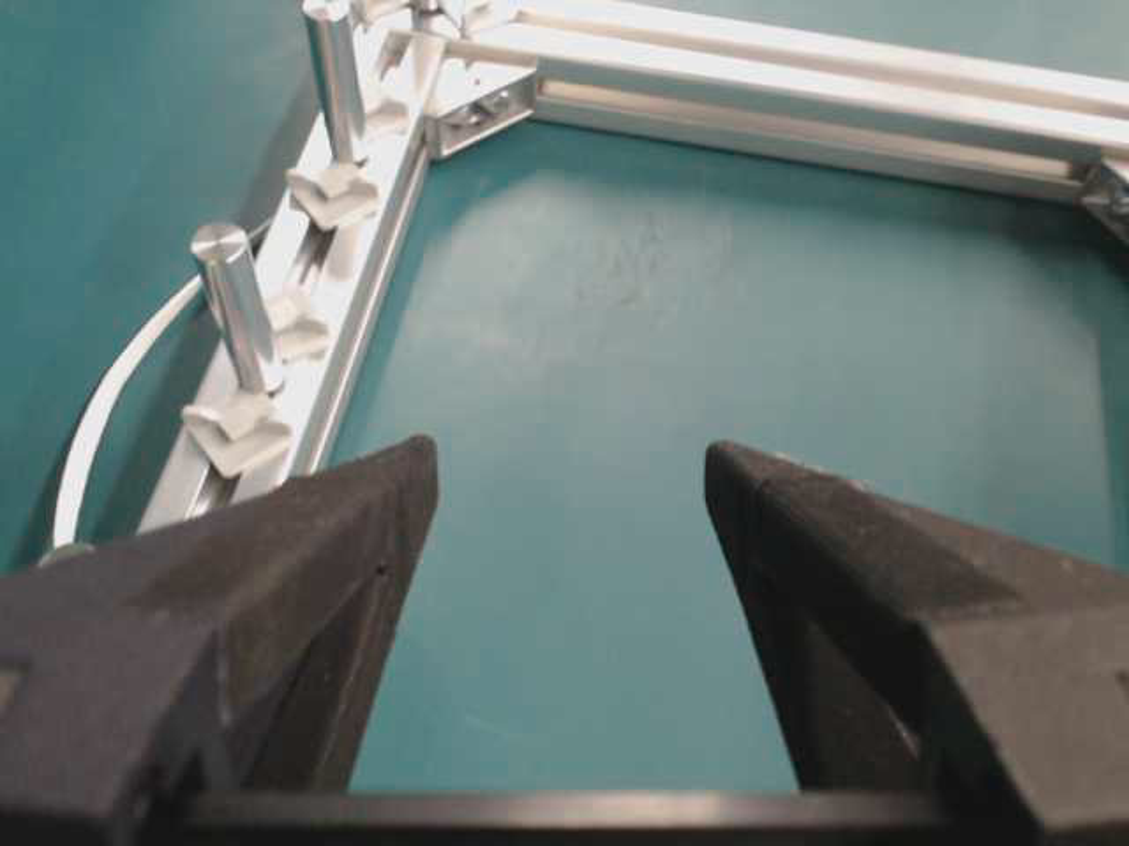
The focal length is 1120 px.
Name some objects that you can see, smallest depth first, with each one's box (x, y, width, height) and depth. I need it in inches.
1. metal cylinder: [191, 222, 93, 171]; 9.6 in
2. metal cylinder: [302, 0, 65, 164]; 11.6 in
3. white cable: [41, 220, 231, 346]; 12.0 in
4. metal corner bracket: [141, 0, 988, 531]; 13.9 in
5. aluminum profile frame: [141, 0, 988, 844]; 14.3 in

